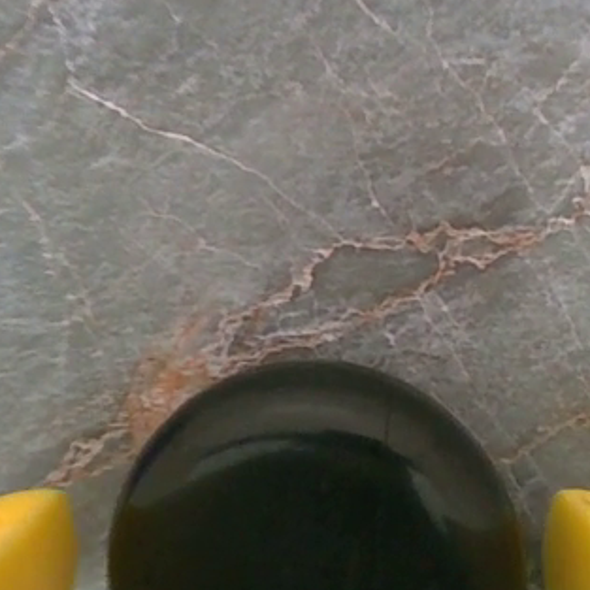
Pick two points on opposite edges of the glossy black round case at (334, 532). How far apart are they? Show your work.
True size ≈ 4.7 cm
Edges: (110, 532), (521, 532)
Size in the image = 521 - 110 = 411 px
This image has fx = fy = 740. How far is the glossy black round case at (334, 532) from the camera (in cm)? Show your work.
Depth = focal length · true size / size in the image = 740 · 4.7 / 411 = 8.5 cm
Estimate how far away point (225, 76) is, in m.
0.098
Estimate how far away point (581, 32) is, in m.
0.092
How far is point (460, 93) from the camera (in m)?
0.094
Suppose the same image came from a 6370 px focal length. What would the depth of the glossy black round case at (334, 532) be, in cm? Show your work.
Depth = focal length · true size / size in the image = 6370 · 4.7 / 411 = 72.8 cm
